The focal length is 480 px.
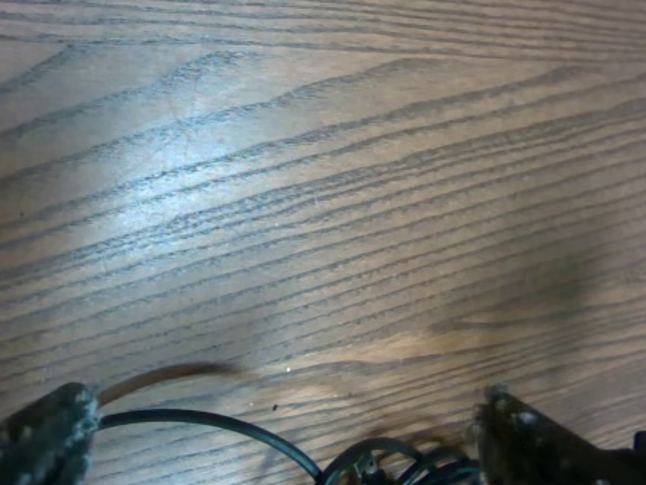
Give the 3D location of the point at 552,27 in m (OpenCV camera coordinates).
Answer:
(0.114, -0.107, 0.243)

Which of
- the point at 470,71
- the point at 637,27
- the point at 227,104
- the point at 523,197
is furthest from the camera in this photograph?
the point at 637,27

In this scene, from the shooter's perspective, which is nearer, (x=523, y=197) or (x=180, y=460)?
(x=180, y=460)

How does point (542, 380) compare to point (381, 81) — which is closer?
point (381, 81)

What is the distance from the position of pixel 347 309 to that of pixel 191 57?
115 mm

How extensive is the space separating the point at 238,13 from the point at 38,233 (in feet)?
0.337

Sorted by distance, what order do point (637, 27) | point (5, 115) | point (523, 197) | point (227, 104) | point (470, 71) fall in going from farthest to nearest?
1. point (637, 27)
2. point (523, 197)
3. point (470, 71)
4. point (227, 104)
5. point (5, 115)

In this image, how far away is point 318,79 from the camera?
0.612 feet

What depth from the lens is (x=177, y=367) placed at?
0.170m

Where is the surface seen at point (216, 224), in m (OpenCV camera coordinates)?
(-0.039, -0.006, 0.172)

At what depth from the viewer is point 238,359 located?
0.590 feet

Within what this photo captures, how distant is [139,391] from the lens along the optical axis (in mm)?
164

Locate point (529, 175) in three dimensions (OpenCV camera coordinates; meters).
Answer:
(0.102, -0.033, 0.243)

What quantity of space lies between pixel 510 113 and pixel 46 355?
8.75 inches

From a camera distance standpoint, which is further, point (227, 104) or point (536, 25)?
point (536, 25)

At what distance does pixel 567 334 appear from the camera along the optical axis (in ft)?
0.874

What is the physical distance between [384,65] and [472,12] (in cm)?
5.5

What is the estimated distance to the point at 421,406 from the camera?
0.732 feet

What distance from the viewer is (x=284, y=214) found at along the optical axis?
0.184m

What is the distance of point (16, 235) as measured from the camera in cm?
14.3

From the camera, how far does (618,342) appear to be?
0.288 metres

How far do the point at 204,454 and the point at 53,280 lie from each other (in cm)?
8.5

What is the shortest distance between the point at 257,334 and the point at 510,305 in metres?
0.134
